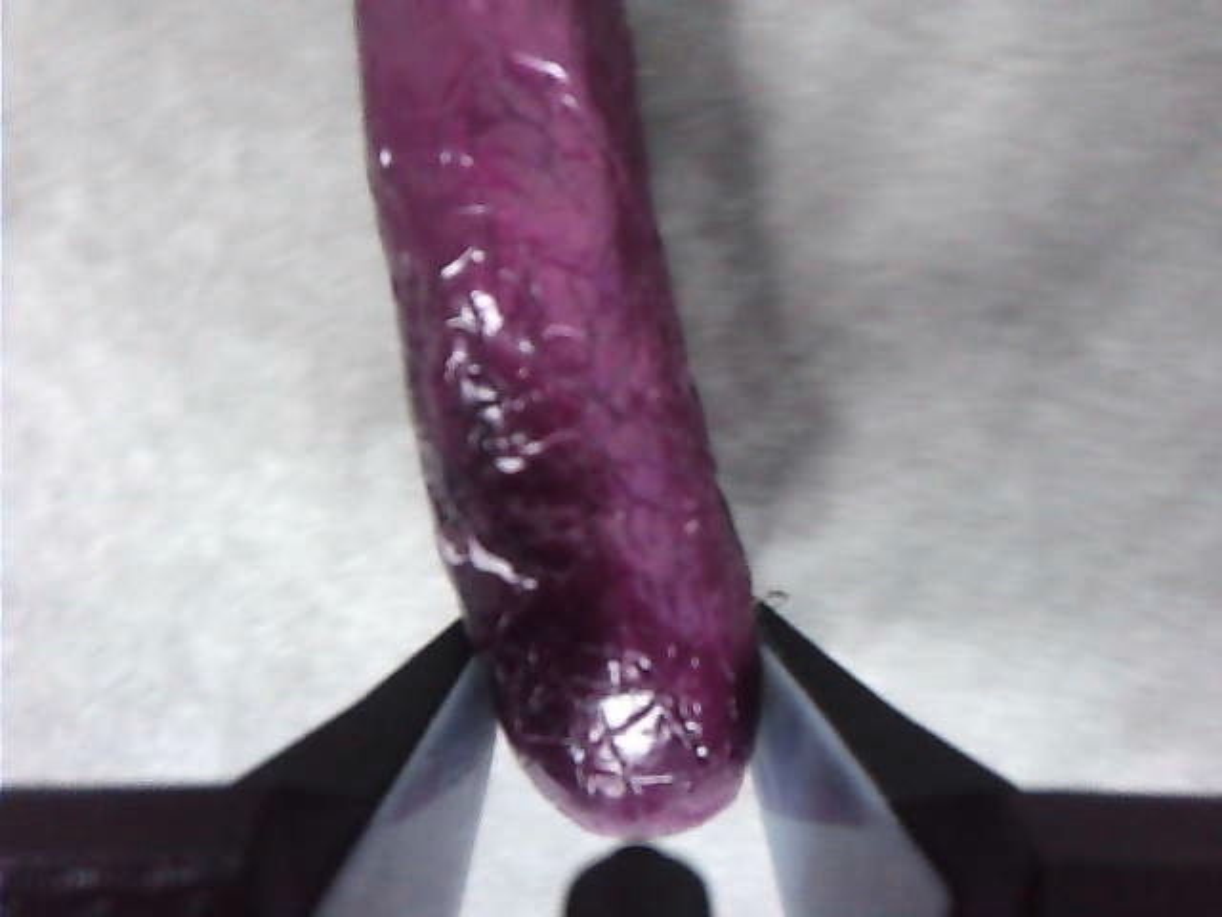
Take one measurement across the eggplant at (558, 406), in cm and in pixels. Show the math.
True size ≈ 3.1 cm
Opposite edges: (419, 438), (691, 376)
Size in the image = √((691 - 419)² + (438 - 376)²) = 279 px
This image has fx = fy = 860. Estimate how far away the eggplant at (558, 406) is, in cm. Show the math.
Distance from the camera = focal length × true size / size in the image = 860 × 3.1 / 279 = 9.6 cm
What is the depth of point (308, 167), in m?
0.13
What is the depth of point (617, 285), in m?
0.09
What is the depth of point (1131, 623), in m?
0.13
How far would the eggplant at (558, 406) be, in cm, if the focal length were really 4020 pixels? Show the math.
Distance from the camera = focal length × true size / size in the image = 4020 × 3.1 / 279 = 44.7 cm
